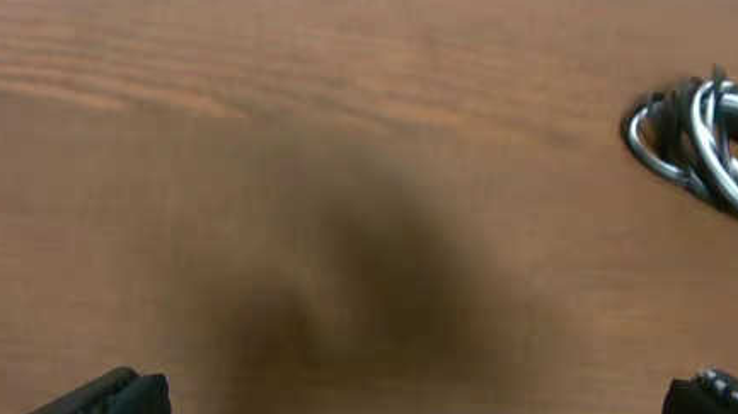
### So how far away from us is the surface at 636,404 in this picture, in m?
0.232 m.

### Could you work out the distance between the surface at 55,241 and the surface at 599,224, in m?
0.257 m.

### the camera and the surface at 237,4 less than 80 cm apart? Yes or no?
Yes.

